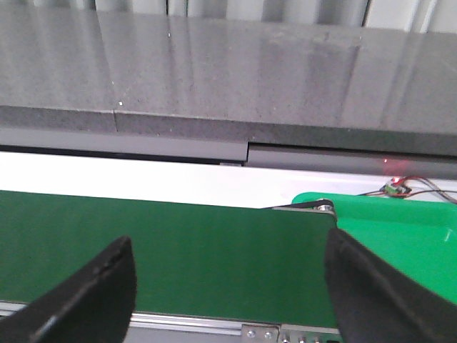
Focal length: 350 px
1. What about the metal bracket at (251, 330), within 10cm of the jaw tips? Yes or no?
No.
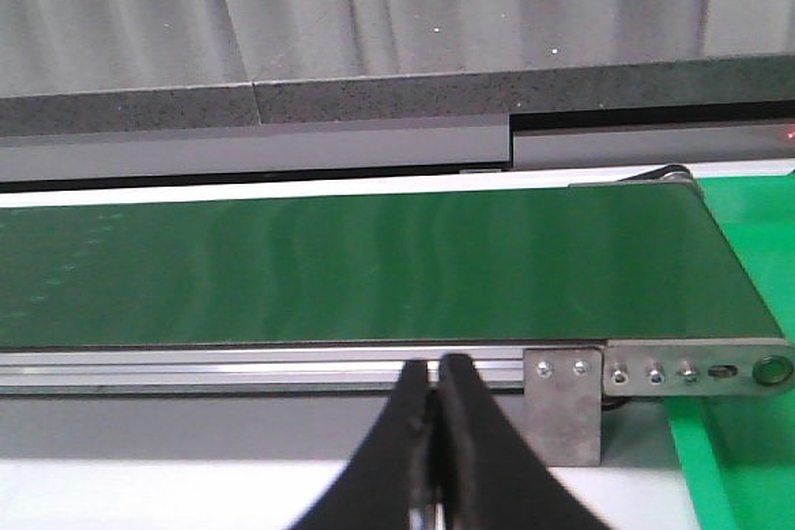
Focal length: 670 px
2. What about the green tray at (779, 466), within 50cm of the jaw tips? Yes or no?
Yes.
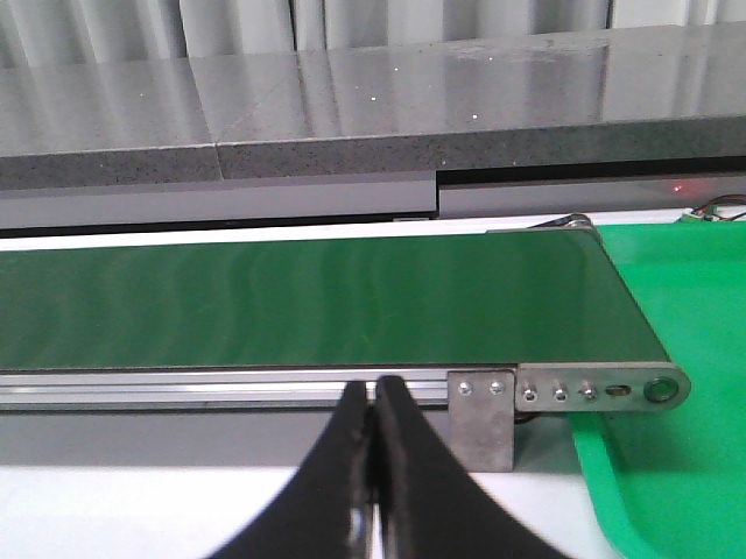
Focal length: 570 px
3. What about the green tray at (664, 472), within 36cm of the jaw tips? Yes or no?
Yes.
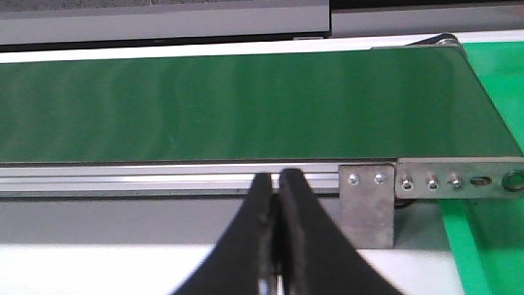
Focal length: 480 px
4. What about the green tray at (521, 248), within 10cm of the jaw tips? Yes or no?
No.
